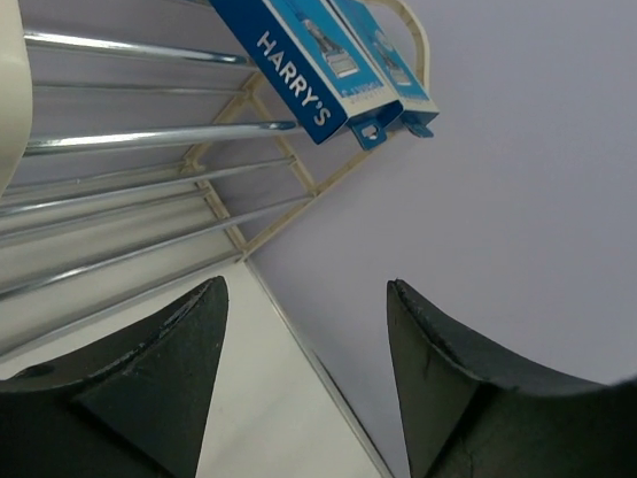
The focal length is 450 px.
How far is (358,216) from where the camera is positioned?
2.198 feet

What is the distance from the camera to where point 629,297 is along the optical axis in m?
0.521

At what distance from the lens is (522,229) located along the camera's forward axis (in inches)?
22.03

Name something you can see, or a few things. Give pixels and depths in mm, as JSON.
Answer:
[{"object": "metal rods", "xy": [132, 137], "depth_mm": 213}]

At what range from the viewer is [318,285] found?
74.0 cm

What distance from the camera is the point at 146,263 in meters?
0.595

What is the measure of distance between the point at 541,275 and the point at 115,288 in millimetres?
527

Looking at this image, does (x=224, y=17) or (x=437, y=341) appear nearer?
(x=437, y=341)

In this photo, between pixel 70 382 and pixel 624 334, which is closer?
pixel 70 382

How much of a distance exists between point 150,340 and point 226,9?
28.9 cm

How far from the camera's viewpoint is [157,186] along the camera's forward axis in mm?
658

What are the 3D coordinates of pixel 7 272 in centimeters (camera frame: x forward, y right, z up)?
(47.0, -32.5, -3.5)

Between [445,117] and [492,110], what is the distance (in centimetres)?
5.7

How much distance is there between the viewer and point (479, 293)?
0.610m

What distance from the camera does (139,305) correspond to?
0.565m

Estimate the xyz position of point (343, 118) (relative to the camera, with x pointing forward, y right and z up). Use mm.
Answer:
(303, 17, 81)

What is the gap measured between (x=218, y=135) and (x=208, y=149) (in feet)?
1.536

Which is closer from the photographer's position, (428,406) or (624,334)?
(428,406)
